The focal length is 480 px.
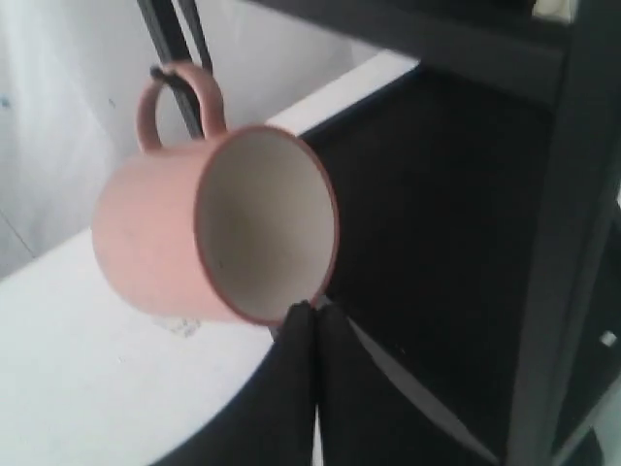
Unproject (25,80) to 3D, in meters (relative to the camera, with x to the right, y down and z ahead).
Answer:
(-0.366, -0.170, 0.624)

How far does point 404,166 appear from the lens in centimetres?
32.2

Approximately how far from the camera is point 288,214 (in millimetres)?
246

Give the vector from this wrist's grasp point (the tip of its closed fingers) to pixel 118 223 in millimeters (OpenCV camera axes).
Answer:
(-84, -27, 90)

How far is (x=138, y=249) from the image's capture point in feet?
0.655

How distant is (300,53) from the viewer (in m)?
0.871

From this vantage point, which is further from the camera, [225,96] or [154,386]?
[225,96]

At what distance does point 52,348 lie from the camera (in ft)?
1.664

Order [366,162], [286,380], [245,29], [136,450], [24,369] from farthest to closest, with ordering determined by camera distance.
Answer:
1. [245,29]
2. [24,369]
3. [136,450]
4. [366,162]
5. [286,380]

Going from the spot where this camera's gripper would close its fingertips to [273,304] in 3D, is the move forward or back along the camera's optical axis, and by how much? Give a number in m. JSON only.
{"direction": "forward", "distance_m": 0.098}

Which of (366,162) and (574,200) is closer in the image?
(574,200)

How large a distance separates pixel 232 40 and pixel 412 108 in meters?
0.514

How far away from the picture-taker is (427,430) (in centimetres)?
6.7

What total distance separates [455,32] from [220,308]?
0.419 feet

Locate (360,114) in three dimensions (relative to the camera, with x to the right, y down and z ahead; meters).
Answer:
(0.038, -0.072, 0.355)

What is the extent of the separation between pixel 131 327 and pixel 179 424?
0.457 feet

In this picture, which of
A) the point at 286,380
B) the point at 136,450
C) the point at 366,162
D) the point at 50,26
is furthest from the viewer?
the point at 50,26

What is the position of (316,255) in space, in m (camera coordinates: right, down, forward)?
(0.004, 0.023, 0.243)

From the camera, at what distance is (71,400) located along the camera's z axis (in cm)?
45.1

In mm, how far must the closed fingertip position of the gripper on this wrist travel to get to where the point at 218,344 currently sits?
371

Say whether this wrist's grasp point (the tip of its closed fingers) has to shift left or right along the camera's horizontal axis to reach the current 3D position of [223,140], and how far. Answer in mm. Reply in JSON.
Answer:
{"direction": "left", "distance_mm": 35}

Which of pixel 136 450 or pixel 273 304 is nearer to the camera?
pixel 273 304

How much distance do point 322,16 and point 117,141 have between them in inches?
26.46

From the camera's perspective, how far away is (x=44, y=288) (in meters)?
0.588

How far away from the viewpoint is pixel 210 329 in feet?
1.587

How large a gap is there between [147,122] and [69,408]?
1.120 ft

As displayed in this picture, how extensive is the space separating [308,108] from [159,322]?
1.412ft
